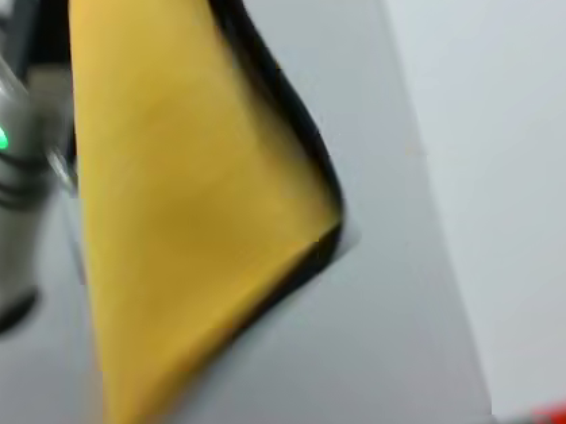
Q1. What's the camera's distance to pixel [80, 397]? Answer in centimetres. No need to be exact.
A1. about 75 cm

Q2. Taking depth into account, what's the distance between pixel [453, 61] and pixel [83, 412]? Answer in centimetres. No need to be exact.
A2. about 49 cm

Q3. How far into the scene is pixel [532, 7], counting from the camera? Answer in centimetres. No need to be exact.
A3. about 72 cm

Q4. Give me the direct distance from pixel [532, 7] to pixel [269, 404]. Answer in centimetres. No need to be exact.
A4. about 44 cm

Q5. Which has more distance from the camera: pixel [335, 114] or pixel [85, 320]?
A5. pixel [335, 114]

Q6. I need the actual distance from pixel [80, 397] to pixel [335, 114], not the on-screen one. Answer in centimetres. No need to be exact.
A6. about 39 cm

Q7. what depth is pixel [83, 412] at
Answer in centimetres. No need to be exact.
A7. about 75 cm

